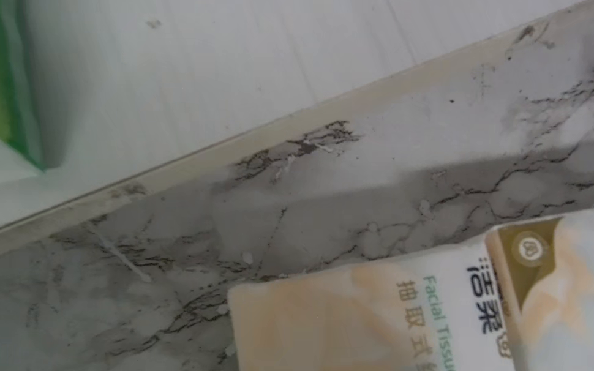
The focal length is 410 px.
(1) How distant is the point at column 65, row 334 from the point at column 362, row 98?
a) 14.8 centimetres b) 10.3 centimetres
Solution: a) 14.8 centimetres
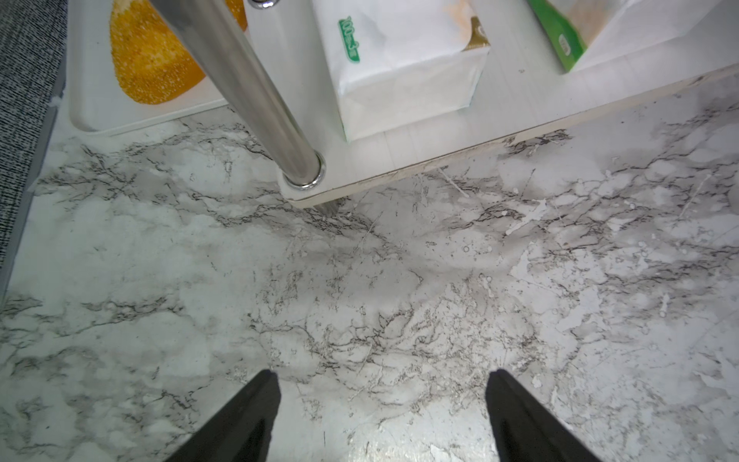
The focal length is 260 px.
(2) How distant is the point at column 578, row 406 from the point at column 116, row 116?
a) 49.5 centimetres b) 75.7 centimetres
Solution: a) 49.5 centimetres
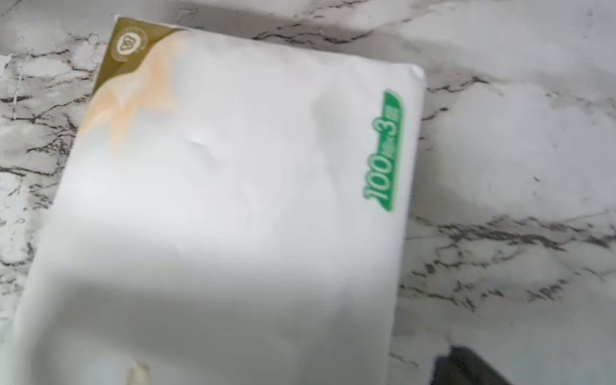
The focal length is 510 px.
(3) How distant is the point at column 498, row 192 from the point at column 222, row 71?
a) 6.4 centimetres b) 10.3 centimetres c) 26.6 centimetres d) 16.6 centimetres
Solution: b) 10.3 centimetres
